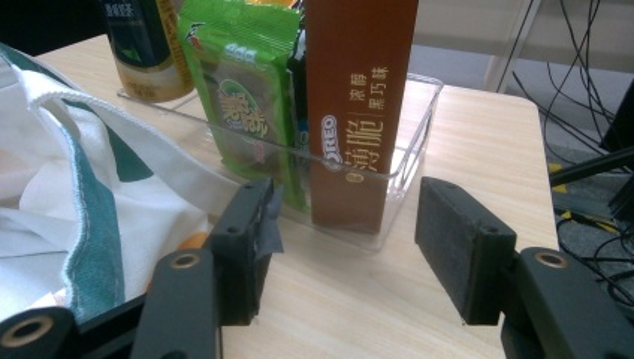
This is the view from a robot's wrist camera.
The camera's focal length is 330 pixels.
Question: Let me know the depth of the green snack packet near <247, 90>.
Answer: 21.7 cm

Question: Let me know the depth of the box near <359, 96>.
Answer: 18.2 cm

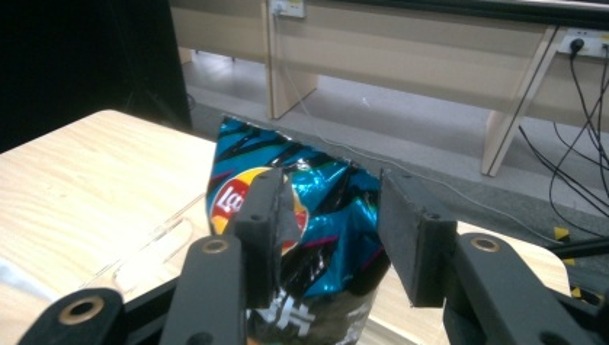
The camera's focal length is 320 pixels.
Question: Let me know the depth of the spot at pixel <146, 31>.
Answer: 126.5 cm

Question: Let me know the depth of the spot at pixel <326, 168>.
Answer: 17.1 cm

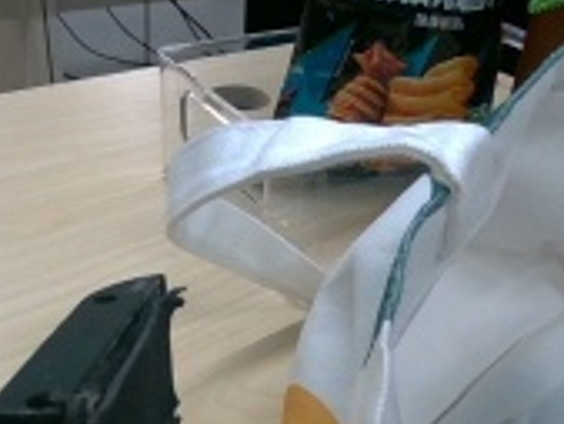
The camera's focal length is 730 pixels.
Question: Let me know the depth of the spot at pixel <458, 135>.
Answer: 18.1 cm

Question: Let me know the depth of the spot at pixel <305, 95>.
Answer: 41.5 cm

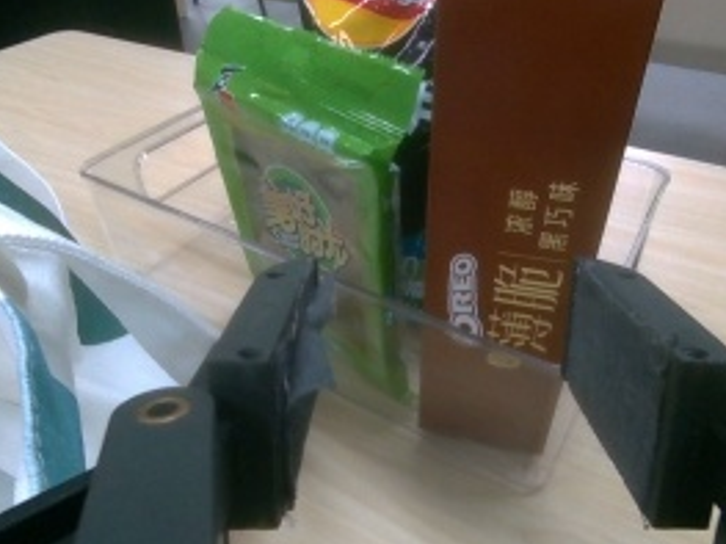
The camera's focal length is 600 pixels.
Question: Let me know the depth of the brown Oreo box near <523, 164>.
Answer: 16.9 cm

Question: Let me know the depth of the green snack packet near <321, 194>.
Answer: 22.1 cm

